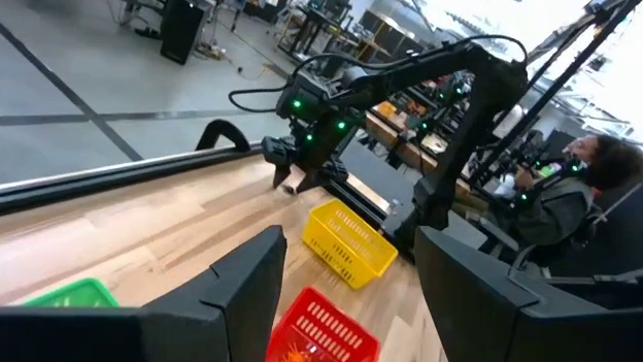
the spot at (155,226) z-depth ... 42.5cm
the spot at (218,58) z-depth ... 413.2cm
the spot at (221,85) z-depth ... 347.4cm
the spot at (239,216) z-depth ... 53.4cm
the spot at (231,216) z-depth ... 52.4cm
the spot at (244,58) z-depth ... 473.9cm
